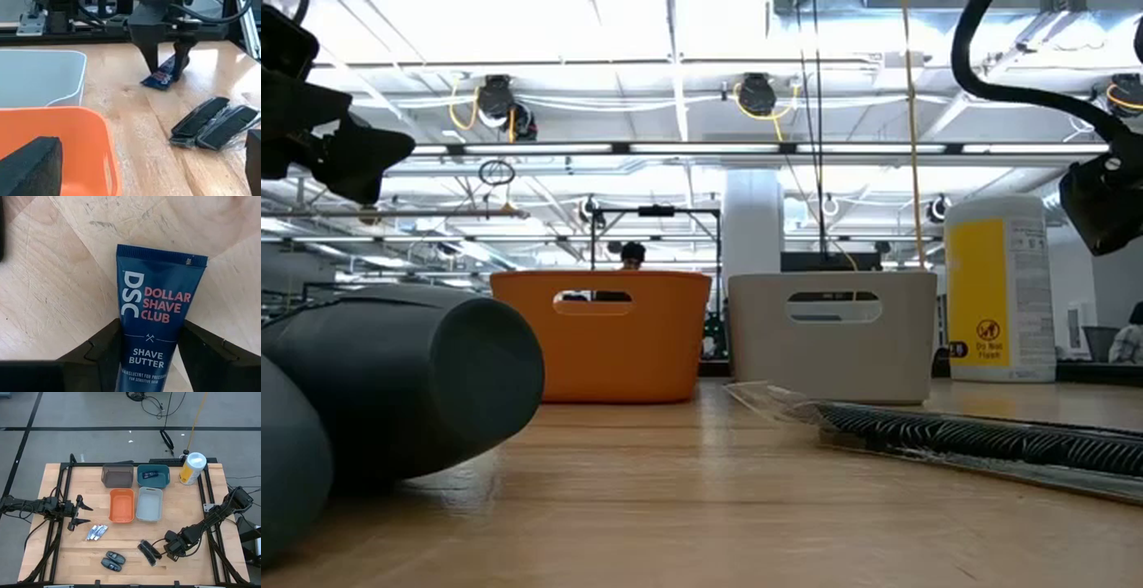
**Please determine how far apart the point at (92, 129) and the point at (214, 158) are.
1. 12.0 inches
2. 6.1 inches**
2. 6.1 inches

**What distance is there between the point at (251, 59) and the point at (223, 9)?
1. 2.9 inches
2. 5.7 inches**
2. 5.7 inches

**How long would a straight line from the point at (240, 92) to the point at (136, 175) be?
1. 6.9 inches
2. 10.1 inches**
2. 10.1 inches

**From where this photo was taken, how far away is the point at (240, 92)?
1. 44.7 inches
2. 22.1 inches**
2. 22.1 inches

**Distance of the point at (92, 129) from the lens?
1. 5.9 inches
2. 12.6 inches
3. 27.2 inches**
2. 12.6 inches

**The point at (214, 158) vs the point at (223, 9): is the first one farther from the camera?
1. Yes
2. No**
2. No

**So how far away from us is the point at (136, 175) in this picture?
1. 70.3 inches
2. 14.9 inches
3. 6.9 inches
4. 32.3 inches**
2. 14.9 inches

